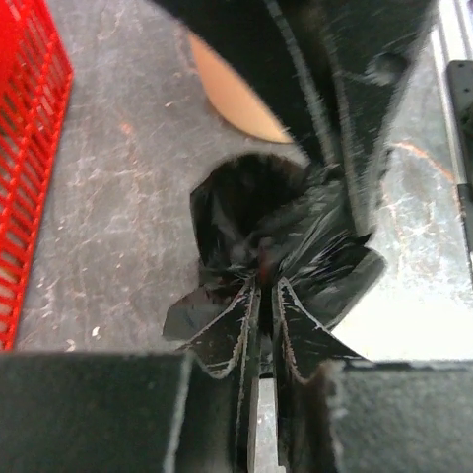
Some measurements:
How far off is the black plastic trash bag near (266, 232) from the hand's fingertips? roughly 24 millimeters
